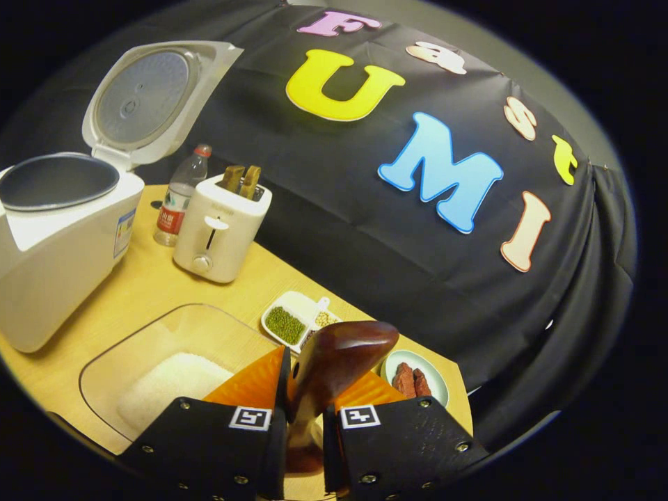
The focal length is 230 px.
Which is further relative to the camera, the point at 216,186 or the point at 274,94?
the point at 274,94

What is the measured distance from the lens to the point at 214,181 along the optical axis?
29.8 cm

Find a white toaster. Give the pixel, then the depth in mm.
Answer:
(218, 223), 267 mm

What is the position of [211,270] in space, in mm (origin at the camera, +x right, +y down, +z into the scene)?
(-186, 34, 305)

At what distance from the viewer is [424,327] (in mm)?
663

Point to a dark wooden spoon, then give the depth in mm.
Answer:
(339,355), 62 mm

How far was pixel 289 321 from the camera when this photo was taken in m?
0.34

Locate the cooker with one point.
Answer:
(51, 236)

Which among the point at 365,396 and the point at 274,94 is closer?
the point at 365,396

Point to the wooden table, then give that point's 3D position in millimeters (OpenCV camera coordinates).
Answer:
[148,285], at (-257, 56, 230)

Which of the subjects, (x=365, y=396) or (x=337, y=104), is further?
(x=337, y=104)

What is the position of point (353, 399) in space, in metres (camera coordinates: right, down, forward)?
(0.012, 0.075, 0.079)

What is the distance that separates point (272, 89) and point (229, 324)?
0.70m

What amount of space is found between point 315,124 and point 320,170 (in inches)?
6.16

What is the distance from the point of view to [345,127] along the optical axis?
524 mm

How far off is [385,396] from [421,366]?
440mm

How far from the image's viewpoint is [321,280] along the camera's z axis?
64.3 cm

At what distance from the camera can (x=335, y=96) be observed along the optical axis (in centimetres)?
48.9

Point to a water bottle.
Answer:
(179, 195)

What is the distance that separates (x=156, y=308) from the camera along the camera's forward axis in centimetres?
21.1

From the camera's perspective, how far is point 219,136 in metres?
0.52

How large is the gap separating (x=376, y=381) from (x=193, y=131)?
31.56 inches
